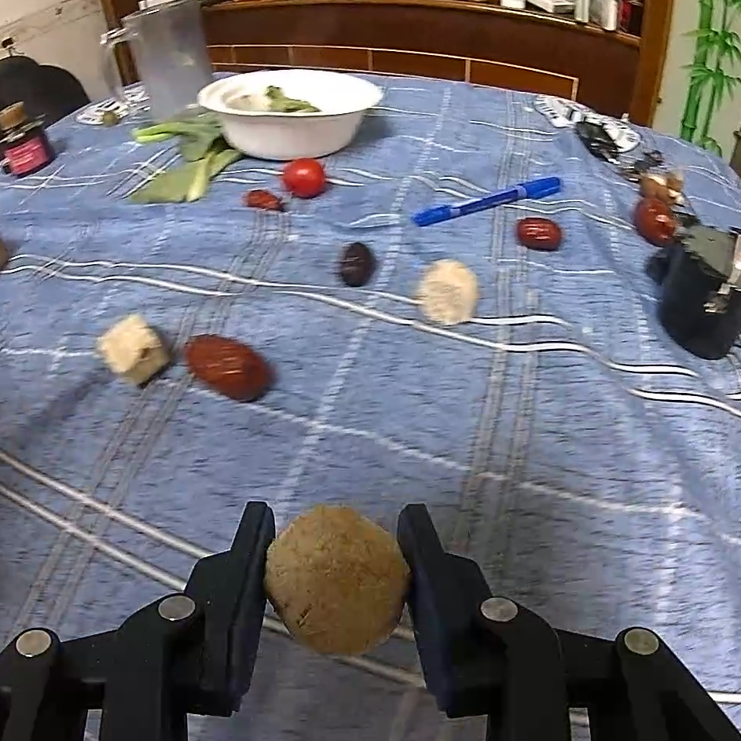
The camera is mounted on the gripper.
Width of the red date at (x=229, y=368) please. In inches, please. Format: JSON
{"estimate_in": 1}
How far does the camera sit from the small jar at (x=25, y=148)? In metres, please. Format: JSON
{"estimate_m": 0.43}
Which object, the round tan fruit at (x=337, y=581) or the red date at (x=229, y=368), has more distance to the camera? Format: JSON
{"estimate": "red date"}
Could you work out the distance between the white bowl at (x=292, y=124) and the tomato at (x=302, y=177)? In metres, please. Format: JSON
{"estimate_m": 0.05}
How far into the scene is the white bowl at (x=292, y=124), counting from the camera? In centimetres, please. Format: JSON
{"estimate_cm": 32}
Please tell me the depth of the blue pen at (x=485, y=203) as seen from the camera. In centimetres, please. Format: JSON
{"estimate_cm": 31}
